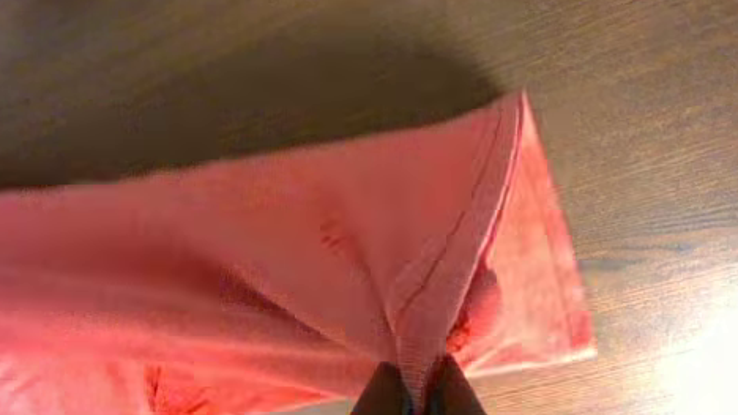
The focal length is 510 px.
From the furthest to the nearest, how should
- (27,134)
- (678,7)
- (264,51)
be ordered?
(27,134)
(264,51)
(678,7)

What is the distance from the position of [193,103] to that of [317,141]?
12.4 centimetres

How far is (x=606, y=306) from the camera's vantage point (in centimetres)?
37.8

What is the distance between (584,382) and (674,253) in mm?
121

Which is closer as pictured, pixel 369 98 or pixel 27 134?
pixel 369 98

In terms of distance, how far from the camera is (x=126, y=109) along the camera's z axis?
1.611 ft

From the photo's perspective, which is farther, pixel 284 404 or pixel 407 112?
pixel 284 404

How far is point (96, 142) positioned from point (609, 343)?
485 mm

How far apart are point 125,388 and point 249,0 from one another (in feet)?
1.170

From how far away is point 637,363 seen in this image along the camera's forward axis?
37.4 centimetres

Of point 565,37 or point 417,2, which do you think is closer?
point 565,37

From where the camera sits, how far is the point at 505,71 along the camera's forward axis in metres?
0.388

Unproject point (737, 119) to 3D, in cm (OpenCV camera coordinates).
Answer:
(26.6, -6.4, 34.2)

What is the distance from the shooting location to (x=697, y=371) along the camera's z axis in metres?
0.362

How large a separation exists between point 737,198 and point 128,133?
51.3cm

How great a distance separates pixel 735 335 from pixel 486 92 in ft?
0.847

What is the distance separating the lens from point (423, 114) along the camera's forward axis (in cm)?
41.0

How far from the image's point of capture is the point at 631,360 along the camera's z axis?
375mm

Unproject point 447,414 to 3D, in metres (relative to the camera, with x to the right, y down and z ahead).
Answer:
(0.011, 0.027, 0.068)

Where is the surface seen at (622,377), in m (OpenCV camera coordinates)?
(0.194, 0.130, 0.378)

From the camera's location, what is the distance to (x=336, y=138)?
0.432m

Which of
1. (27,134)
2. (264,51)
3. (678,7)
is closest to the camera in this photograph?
(678,7)

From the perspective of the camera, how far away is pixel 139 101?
0.486 metres
